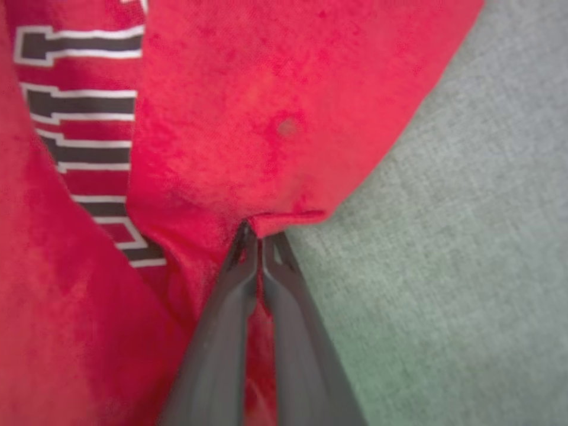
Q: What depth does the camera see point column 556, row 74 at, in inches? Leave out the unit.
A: 3.8
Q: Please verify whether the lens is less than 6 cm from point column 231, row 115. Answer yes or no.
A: No
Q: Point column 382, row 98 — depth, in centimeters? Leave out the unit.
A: 9.0
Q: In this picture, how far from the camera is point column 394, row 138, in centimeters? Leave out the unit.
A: 9.1
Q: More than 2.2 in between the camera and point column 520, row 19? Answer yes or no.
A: Yes
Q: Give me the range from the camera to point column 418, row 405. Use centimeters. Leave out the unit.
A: 9.2
